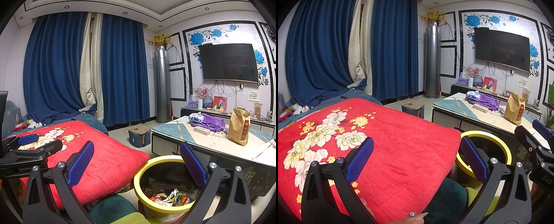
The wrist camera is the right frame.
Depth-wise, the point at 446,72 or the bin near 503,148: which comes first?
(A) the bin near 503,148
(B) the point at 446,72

(A)

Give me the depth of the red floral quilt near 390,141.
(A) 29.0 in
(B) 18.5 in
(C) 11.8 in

(C)

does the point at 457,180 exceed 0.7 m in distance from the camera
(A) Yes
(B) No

(B)

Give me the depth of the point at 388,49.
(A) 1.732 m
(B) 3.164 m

(A)

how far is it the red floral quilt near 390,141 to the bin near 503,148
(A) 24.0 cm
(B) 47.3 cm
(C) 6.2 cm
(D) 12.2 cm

(B)

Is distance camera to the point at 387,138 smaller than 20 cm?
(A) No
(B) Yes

(A)

